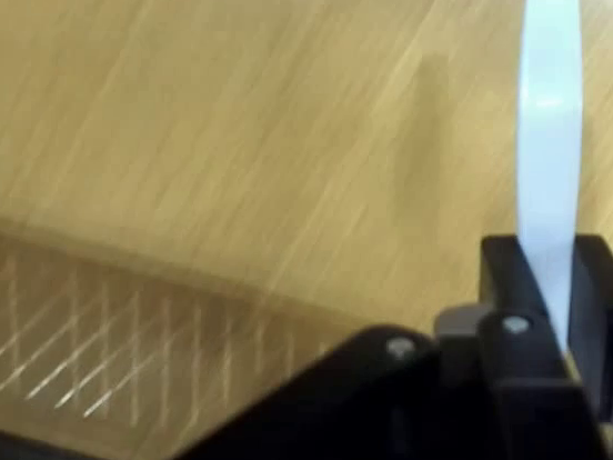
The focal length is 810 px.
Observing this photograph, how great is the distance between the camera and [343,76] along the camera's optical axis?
0.247 m

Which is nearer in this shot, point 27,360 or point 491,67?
point 491,67

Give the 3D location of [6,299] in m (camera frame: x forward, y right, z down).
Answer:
(0.278, -0.097, 0.022)

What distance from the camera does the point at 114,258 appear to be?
10.63 inches

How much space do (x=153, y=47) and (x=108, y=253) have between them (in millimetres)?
68

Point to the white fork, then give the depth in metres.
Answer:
[551,101], 0.153 metres

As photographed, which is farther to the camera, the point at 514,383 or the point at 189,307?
the point at 189,307

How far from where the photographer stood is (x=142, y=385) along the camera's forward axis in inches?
10.98

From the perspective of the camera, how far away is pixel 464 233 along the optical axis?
0.253 metres

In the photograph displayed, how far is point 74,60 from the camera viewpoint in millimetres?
258

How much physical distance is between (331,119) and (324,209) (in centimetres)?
2.8

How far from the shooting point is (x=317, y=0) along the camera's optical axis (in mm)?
243

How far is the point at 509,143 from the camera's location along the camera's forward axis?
0.245 meters

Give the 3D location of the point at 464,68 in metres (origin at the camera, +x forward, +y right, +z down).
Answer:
(0.242, 0.048, -0.049)

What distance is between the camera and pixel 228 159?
0.847ft

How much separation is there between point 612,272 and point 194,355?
0.163 meters

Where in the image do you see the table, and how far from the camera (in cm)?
[208,22], 25.0 cm

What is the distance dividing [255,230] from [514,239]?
0.117 metres

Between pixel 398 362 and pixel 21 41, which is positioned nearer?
pixel 398 362
